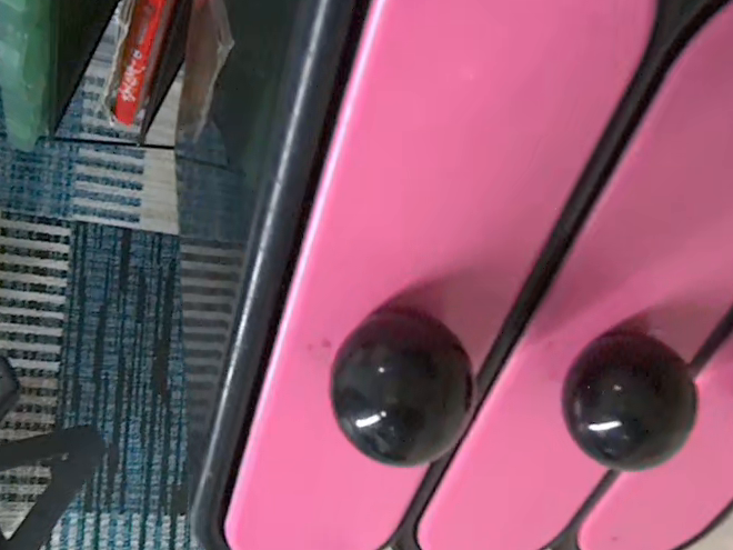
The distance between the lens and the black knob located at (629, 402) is 17.1 cm.
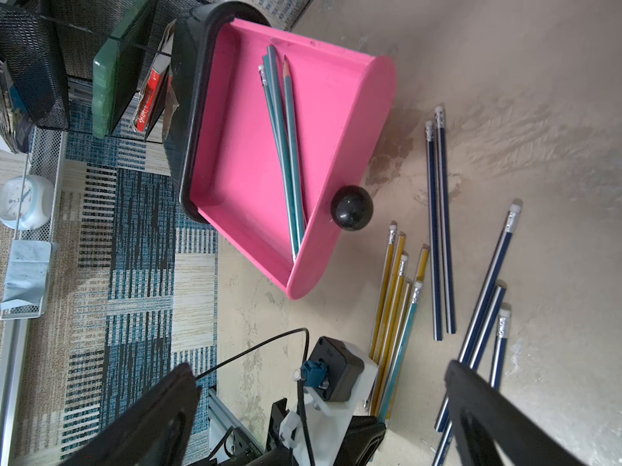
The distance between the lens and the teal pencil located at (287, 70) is 22.8 cm.
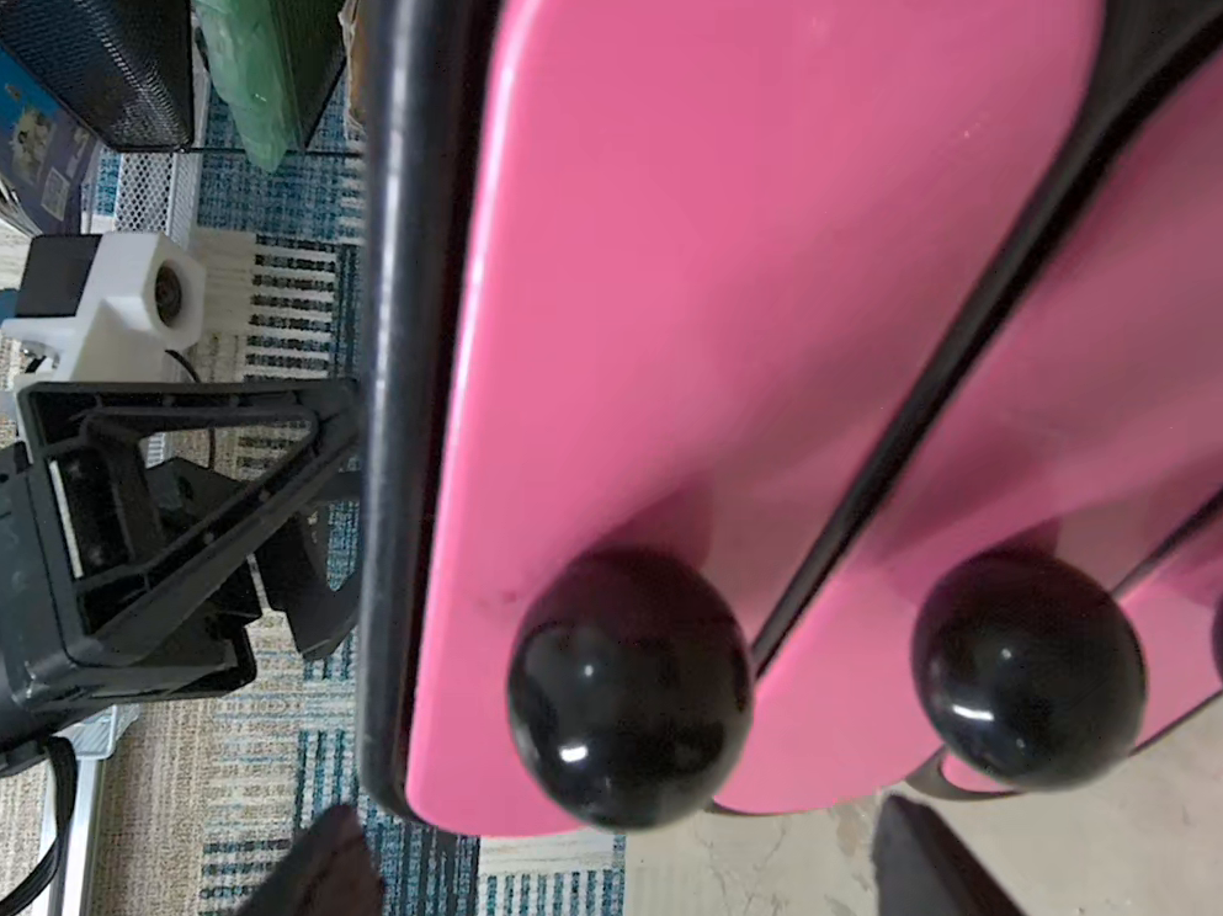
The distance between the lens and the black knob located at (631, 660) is 9.5 cm.
